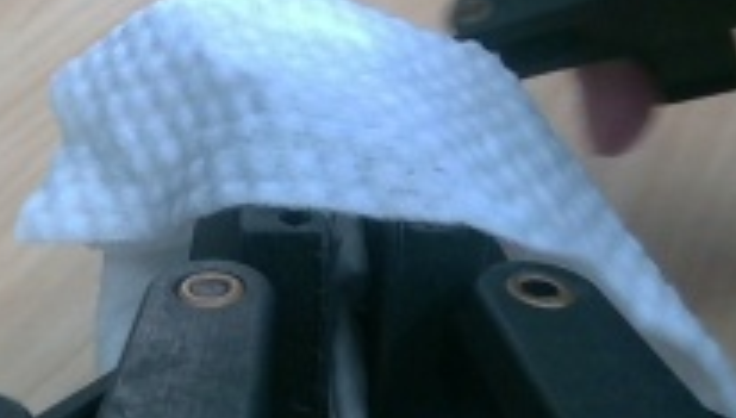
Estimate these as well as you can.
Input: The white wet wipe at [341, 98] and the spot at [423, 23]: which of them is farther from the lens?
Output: the spot at [423, 23]
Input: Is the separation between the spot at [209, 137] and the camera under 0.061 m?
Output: nope
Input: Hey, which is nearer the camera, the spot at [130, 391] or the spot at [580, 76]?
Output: the spot at [130, 391]
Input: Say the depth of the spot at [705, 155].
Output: ~0.25 m
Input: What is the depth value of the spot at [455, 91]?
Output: ~0.09 m
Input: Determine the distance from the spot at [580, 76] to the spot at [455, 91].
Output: ~0.06 m
